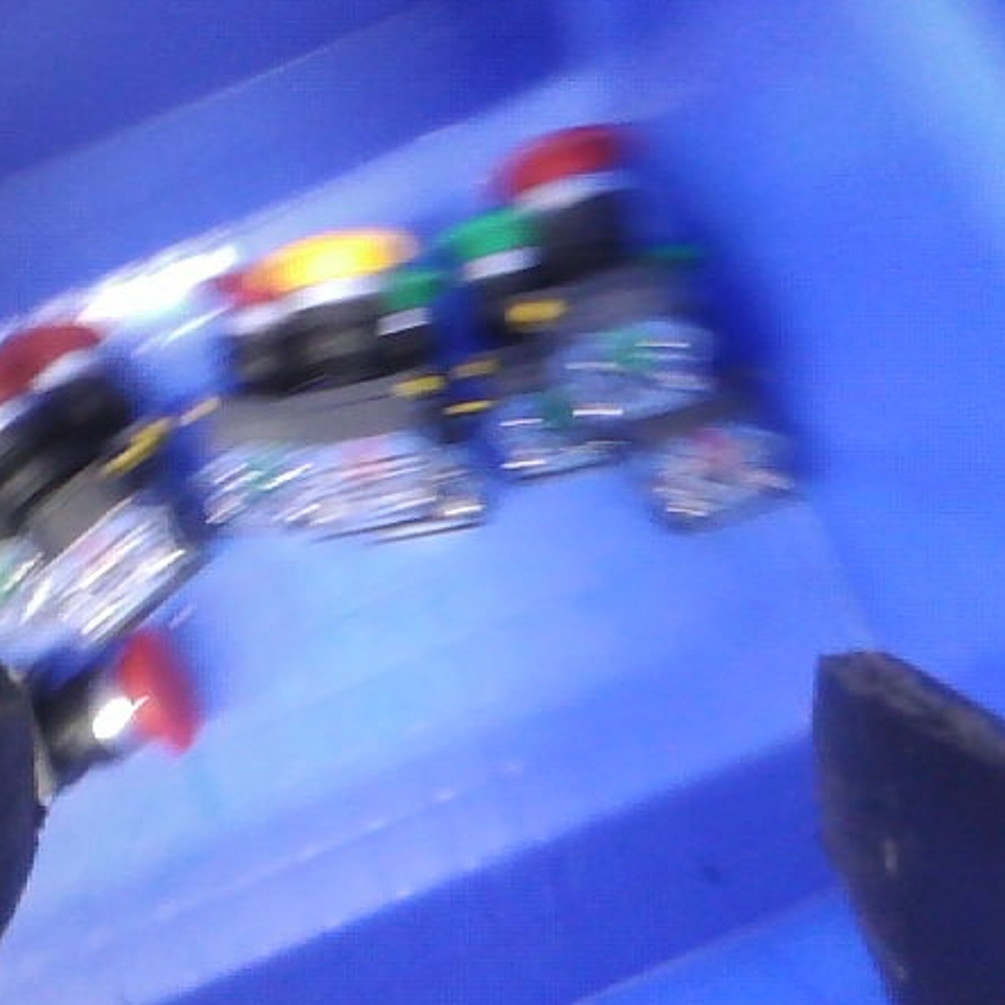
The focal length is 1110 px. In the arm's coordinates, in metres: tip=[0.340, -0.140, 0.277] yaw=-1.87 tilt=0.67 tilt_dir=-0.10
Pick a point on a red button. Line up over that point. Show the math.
Red button: pixel (32, 372)
Where the gripper would land: (503, 815)
Error right in the picture ≈ -0.127 m
Error up in the picture ≈ 0.115 m
Picture right, in the arm's axes = (cos(yaw), sin(yaw)) = (cos(-1.87), sin(-1.87)) = (-0.295, -0.956)
Picture up, in the arm's axes = (-sin(yaw), cos(yaw)) = (0.956, -0.295)
Move = error right * picture right + error up * picture up = -0.127 * (-0.295, -0.956) + 0.115 * (0.956, -0.295) = (0.147, 0.087) m
Goal = tip + move = (0.340, -0.140) + (0.147, 0.087) = (0.487, -0.053) m
Distance to move = sqrt(0.147^2 + 0.087^2) = 0.171 m
Lined up before moving (within 0.02 m)? 0.171 >= 0.02, so no
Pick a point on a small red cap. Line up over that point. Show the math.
Small red cap: pixel (150, 686)
Where the gripper would land: (503, 815)
Error right in the picture ≈ -0.092 m
Error up in the picture ≈ 0.030 m
Picture right, in the arm's axes = (cos(yaw), sin(yaw)) = (cos(-1.87), sin(-1.87)) = (-0.295, -0.956)
Picture up, in the arm's axes = (-sin(yaw), cos(yaw)) = (0.956, -0.295)
Move = error right * picture right + error up * picture up = -0.092 * (-0.295, -0.956) + 0.030 * (0.956, -0.295) = (0.056, 0.079) m
Goal = tip + move = (0.340, -0.140) + (0.056, 0.079) = (0.396, -0.061) m
Distance to move = sqrt(0.056^2 + 0.079^2) = 0.097 m
Lined up before moving (within 0.02 m)? 0.097 >= 0.02, so no
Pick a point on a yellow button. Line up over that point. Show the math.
Yellow button: pixel (322, 259)
Where the gripper would land: (503, 815)
Error right in the picture ≈ -0.045 m
Error up in the picture ≈ 0.140 m
Picture right, in the arm's axes = (cos(yaw), sin(yaw)) = (cos(-1.87), sin(-1.87)) = (-0.295, -0.956)
Picture up, in the arm's axes = (-sin(yaw), cos(yaw)) = (0.956, -0.295)
Move = error right * picture right + error up * picture up = -0.045 * (-0.295, -0.956) + 0.140 * (0.956, -0.295) = (0.147, 0.002) m
Goal = tip + move = (0.340, -0.140) + (0.147, 0.002) = (0.487, -0.138) m
Distance to move = sqrt(0.147^2 + 0.002^2) = 0.147 m
Lined up before moving (within 0.02 m)? 0.147 >= 0.02, so no
